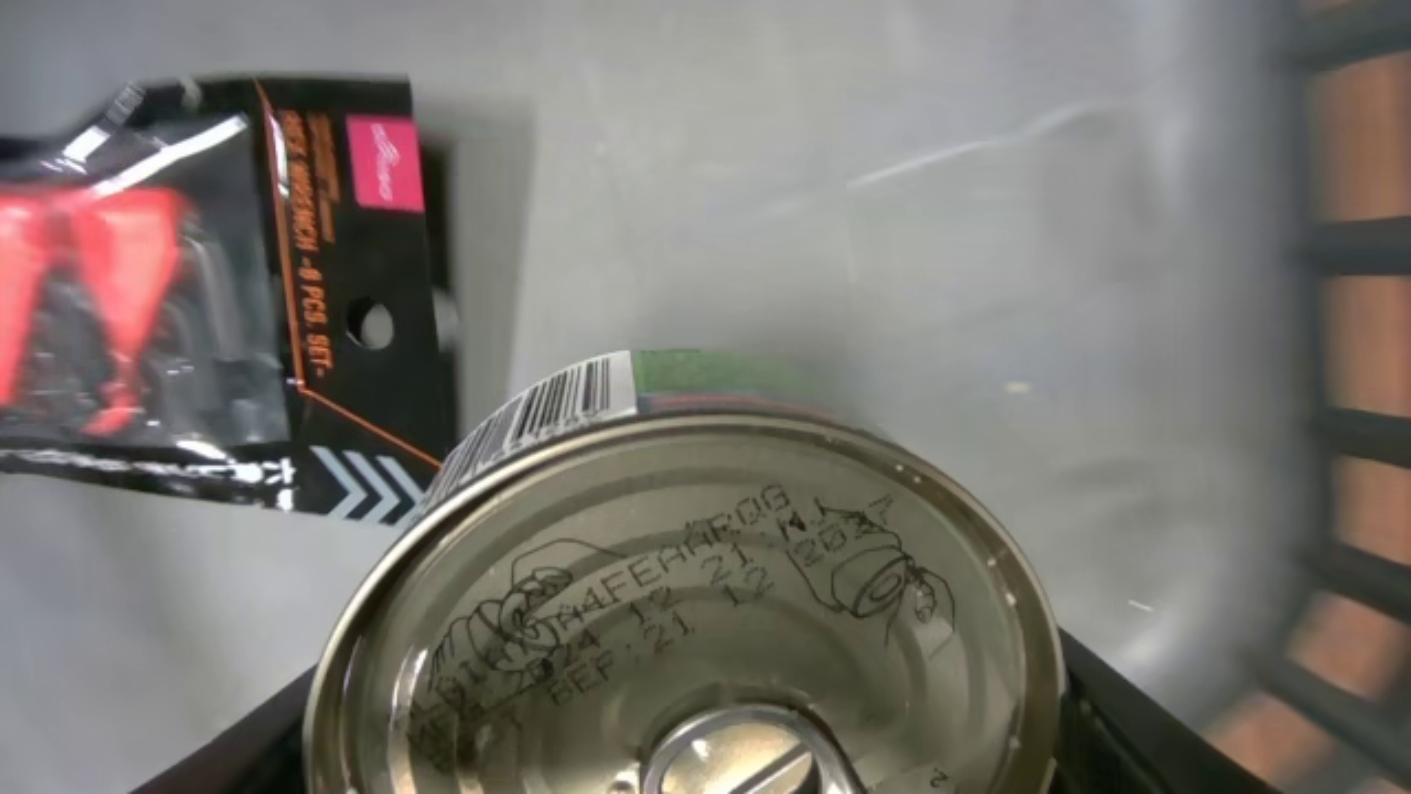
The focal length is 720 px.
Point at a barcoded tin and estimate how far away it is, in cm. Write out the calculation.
Pixel: (693, 583)
Edges: (373, 572), (1030, 572)
Size in pixels = 1030 - 373 = 657 px
Real size ≈ 6.5 cm
Distance = focal length · real size / size in pixels = 720 · 6.5 / 657 = 7.1 cm
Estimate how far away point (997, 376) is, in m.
0.149
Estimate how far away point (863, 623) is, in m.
0.075
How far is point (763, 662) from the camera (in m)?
0.076
